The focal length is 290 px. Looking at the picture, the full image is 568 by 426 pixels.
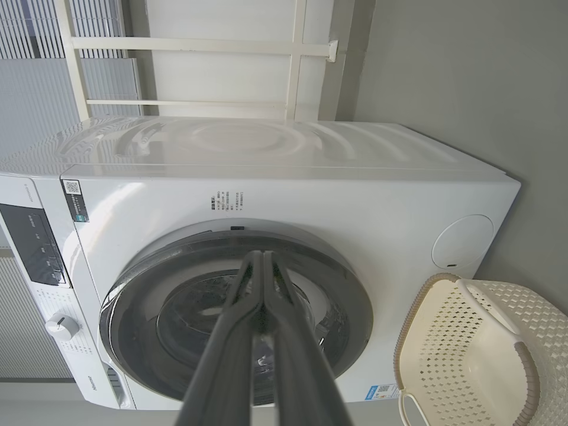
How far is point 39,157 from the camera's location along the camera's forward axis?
0.398 metres

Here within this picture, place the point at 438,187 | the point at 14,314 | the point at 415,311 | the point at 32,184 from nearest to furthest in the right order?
1. the point at 32,184
2. the point at 438,187
3. the point at 415,311
4. the point at 14,314

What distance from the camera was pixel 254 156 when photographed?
453mm

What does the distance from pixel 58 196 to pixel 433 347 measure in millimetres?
690

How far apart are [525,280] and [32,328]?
6.463ft

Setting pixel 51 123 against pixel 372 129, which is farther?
pixel 51 123

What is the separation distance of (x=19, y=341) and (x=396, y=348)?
1.880 meters

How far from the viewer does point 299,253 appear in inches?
15.42

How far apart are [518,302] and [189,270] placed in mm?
424

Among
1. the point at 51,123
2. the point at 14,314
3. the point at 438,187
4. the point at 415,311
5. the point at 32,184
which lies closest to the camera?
the point at 32,184

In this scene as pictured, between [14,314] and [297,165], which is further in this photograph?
[14,314]

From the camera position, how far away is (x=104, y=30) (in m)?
0.800

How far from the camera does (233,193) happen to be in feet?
1.280

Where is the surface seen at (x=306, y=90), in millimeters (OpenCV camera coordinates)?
(83, -461, 1099)

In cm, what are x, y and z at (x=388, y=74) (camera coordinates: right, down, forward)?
(29.9, -39.6, 85.5)

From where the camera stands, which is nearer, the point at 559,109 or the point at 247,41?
the point at 559,109

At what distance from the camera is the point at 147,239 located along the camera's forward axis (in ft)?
1.339

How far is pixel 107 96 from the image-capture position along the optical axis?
90.5cm

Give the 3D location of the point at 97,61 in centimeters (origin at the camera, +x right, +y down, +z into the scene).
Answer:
(-58.9, -48.2, 84.5)

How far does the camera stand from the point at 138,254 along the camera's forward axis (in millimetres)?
416

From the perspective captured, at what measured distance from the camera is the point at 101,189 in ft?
1.186

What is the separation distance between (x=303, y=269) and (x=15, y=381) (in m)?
2.208

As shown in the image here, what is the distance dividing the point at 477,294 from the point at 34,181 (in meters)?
0.611
